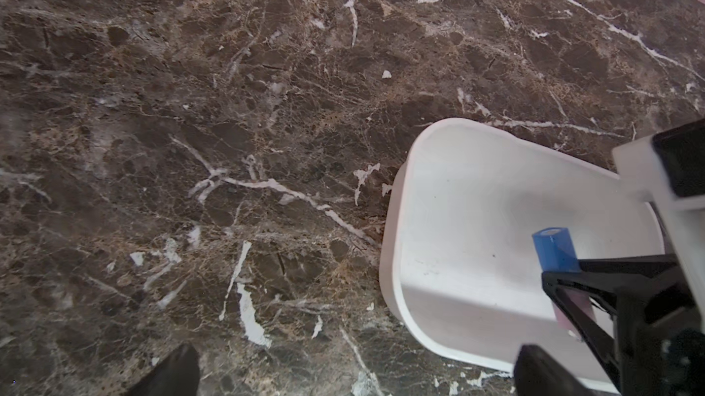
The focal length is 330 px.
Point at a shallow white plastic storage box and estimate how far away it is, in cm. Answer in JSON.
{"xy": [458, 196], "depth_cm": 31.9}
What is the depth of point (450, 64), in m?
0.364
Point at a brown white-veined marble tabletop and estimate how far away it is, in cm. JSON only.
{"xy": [202, 135], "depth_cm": 27.5}
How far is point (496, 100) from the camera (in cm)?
36.8
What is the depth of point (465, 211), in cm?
31.7
